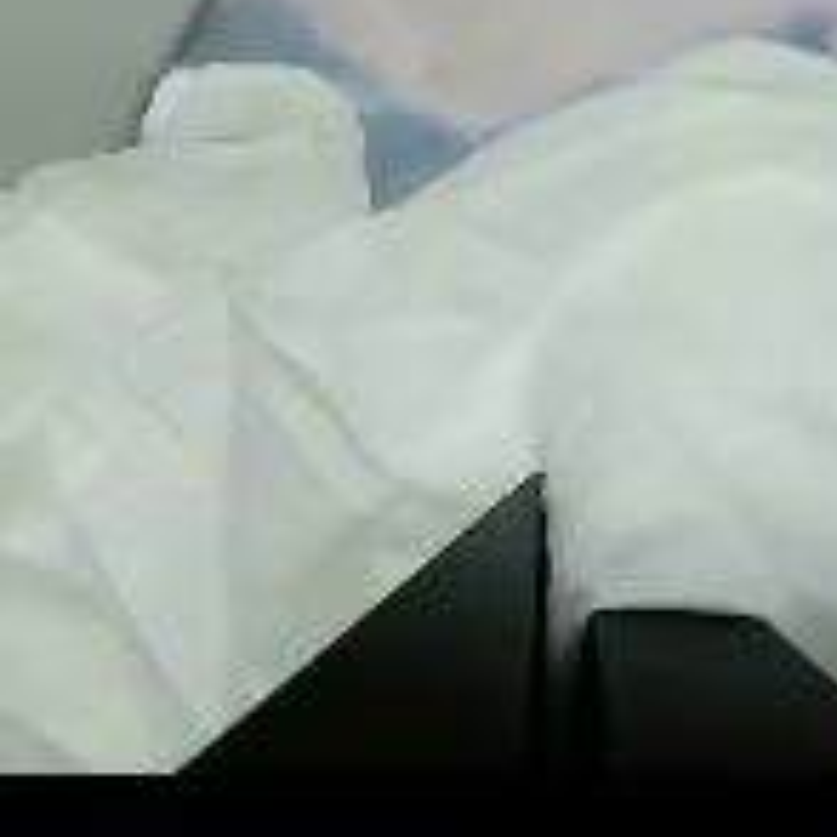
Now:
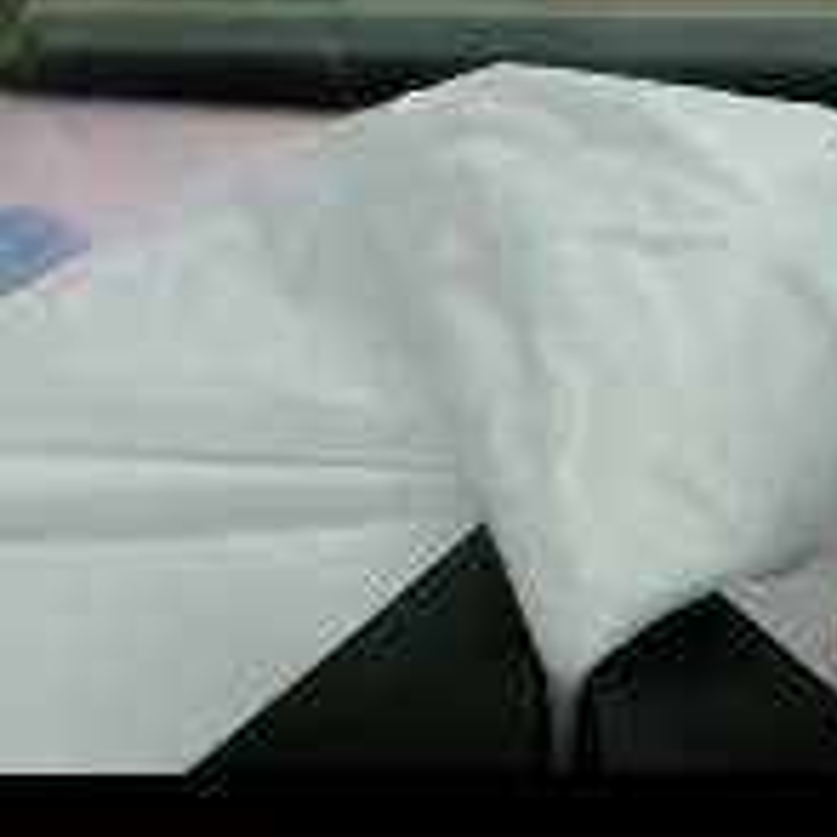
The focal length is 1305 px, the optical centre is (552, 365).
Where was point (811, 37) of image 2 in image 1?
out of view
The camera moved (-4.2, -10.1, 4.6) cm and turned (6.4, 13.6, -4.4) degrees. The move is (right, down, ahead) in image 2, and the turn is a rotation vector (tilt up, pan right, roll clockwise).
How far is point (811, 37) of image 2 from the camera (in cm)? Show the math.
Match in image 1: out of view, so can't triangulate
Estimated depth ~ 92.4 cm
